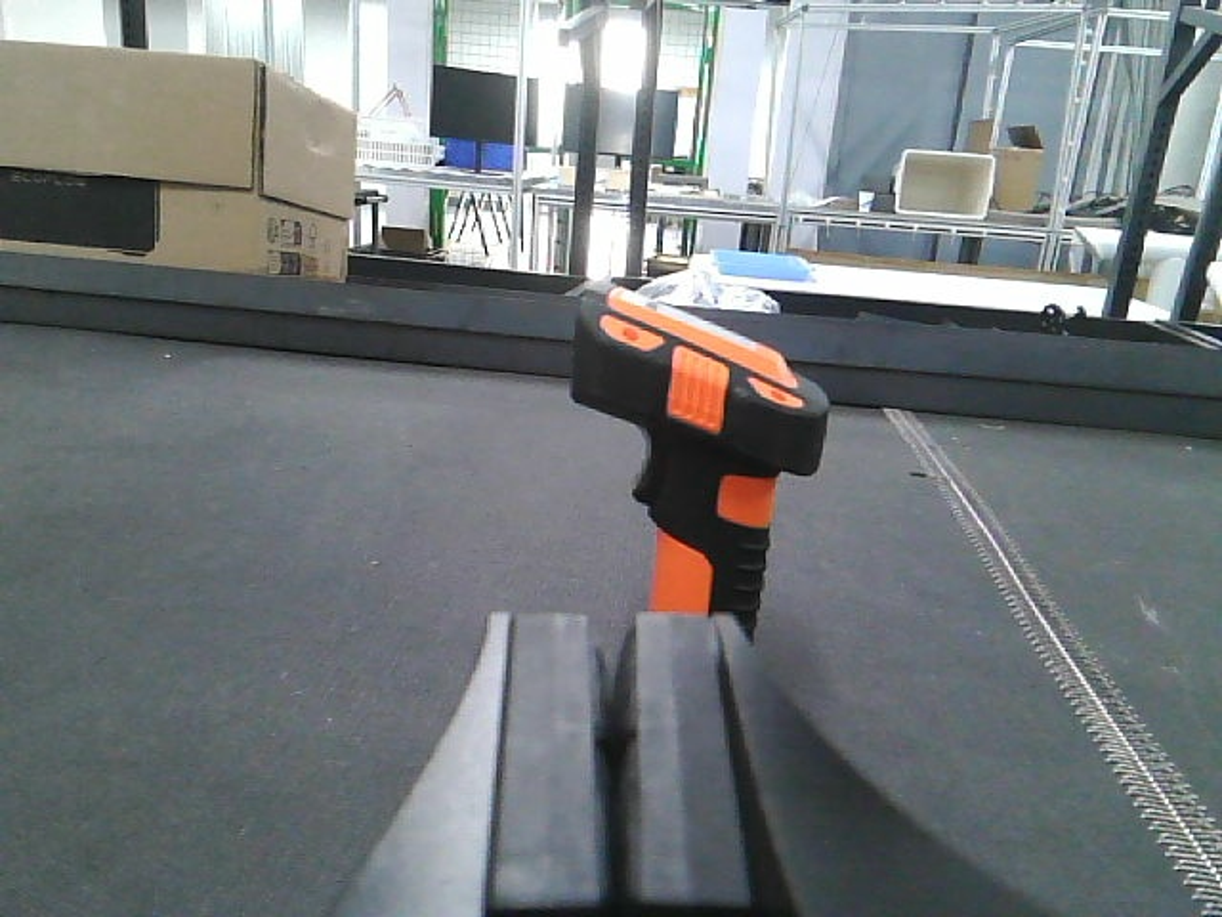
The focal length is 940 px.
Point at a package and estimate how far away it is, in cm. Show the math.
Pixel: (180, 161)
Edges: (165, 263), (182, 54)
Apparent size = √((182 − 165)² + (263 − 54)²) = 210 px
Real size ≈ 21.7 cm
Distance from the camera = focal length × real size ÷ apparent size = 940 × 21.7 ÷ 210 = 97.1 cm
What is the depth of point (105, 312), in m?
1.035
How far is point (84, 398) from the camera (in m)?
0.816
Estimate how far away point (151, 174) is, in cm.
100.8
